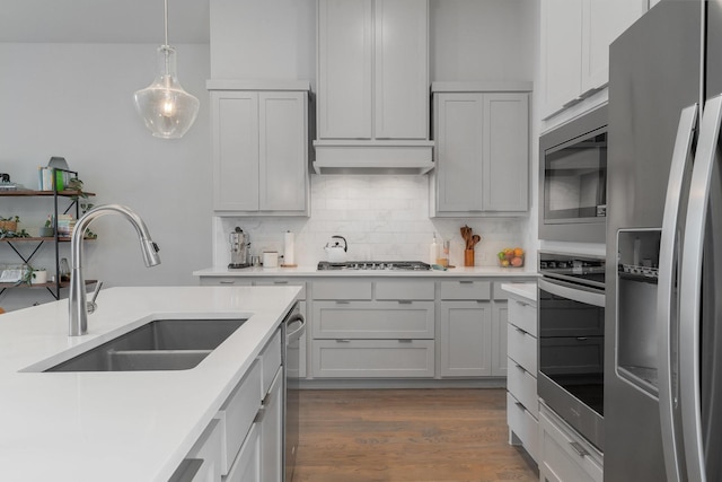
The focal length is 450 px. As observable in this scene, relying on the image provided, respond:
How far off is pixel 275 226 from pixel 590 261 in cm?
317

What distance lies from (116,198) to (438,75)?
141 inches

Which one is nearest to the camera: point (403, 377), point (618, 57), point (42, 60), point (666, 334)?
point (666, 334)

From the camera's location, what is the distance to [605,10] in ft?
4.58

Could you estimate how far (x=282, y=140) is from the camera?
378cm

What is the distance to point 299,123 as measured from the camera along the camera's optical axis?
378cm

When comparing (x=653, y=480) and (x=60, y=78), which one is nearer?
(x=653, y=480)

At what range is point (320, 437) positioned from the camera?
273 centimetres

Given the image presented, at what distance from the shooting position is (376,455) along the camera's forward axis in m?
2.51

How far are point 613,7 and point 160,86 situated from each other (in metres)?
2.08

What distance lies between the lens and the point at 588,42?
152cm

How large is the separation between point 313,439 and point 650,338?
6.89 feet

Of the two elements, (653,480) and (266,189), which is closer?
(653,480)

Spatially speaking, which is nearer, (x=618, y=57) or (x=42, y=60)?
(x=618, y=57)

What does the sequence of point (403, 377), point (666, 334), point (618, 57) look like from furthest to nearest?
point (403, 377)
point (618, 57)
point (666, 334)

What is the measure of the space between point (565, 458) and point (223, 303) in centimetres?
151

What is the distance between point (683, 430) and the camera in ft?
2.77

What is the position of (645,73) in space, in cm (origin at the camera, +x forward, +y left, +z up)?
(107, -68, 40)

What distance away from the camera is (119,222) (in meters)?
4.85

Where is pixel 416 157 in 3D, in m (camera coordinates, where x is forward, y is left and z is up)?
(3.74, -0.47, 0.70)

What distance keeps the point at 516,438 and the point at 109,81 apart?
5065 millimetres

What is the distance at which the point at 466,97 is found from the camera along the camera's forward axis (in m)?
3.80

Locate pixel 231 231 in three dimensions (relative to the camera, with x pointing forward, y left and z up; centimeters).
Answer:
(414, 120, 8)
